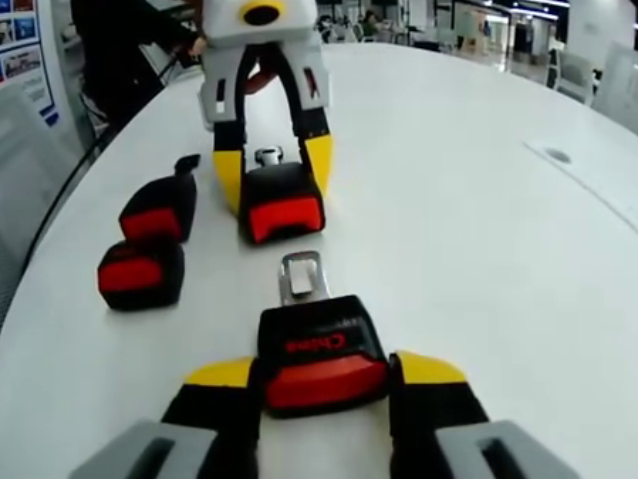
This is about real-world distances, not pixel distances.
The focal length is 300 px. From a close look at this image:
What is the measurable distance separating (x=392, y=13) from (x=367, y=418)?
648.0cm

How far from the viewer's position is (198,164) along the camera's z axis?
290 millimetres

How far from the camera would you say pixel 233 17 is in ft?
0.46

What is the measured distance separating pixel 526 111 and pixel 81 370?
2.222 feet

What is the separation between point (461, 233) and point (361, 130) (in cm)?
20.0

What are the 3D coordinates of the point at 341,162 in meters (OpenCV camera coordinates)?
(0.021, -0.072, 0.275)

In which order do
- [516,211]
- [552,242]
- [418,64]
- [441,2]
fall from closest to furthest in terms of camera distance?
[552,242] < [516,211] < [418,64] < [441,2]

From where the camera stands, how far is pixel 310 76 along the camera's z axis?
195mm

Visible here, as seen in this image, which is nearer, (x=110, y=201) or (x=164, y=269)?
(x=164, y=269)

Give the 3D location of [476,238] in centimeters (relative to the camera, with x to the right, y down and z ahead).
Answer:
(10.8, 0.0, 18.6)

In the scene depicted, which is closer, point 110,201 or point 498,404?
point 498,404

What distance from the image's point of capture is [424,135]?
32.2cm

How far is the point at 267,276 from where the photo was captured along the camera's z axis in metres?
0.17

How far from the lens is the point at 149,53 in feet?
2.70

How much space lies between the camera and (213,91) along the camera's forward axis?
0.19 meters

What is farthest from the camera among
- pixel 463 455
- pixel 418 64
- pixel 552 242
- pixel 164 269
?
pixel 418 64

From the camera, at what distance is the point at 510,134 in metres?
0.33

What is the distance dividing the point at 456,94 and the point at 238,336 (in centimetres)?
55.1

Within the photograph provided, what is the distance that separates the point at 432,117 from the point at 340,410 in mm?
387

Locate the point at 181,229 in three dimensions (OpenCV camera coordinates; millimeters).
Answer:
(-93, -6, 188)

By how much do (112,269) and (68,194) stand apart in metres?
0.29

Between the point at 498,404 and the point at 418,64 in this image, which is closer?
the point at 498,404

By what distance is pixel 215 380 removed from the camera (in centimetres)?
8.6
